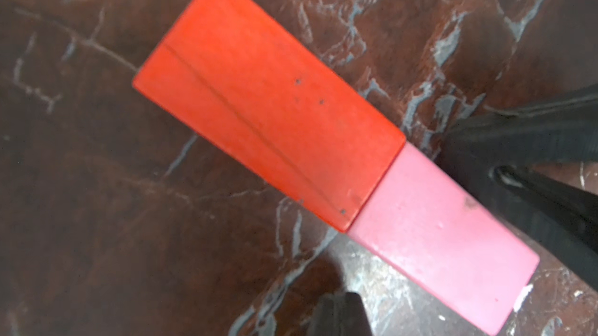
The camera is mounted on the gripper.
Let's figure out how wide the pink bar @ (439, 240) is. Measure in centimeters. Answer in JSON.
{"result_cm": 2.8}
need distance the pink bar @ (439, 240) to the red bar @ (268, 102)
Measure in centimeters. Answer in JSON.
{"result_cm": 5.9}
